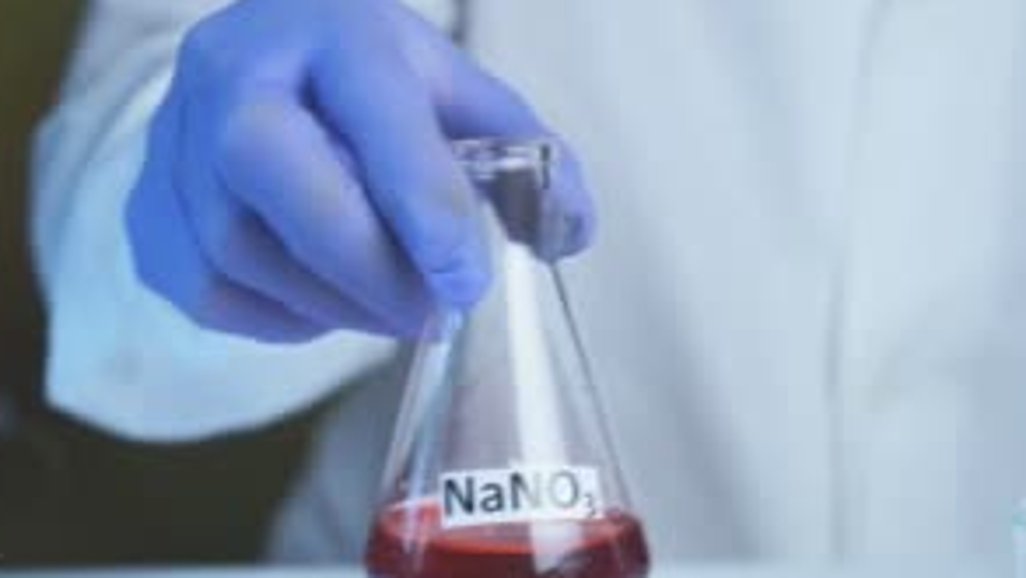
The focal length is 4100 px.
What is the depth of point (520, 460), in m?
1.049
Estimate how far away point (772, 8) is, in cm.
147.5
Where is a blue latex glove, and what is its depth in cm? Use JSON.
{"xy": [323, 166], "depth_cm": 106.7}
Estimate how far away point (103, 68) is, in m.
1.435
